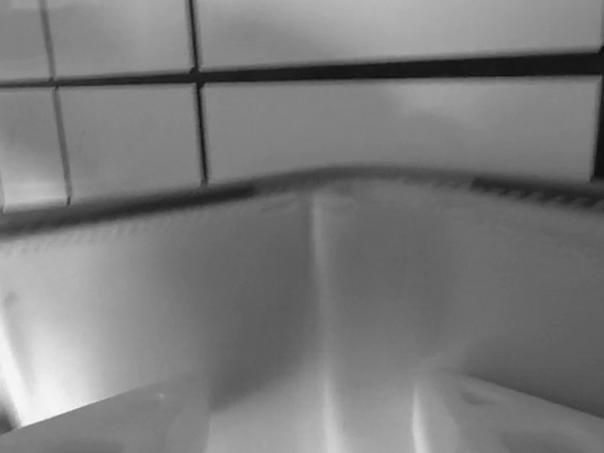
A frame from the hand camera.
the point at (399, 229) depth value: 9.3 centimeters
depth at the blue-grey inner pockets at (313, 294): 10.8 centimeters
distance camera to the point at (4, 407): 9.2 centimeters
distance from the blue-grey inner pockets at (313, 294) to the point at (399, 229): 2.4 centimeters
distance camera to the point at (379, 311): 10.1 centimeters
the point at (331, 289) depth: 10.6 centimeters
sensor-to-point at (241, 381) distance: 10.5 centimeters
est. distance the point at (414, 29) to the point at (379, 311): 5.1 centimeters
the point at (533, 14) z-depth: 7.7 centimeters
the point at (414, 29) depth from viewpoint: 9.1 centimeters
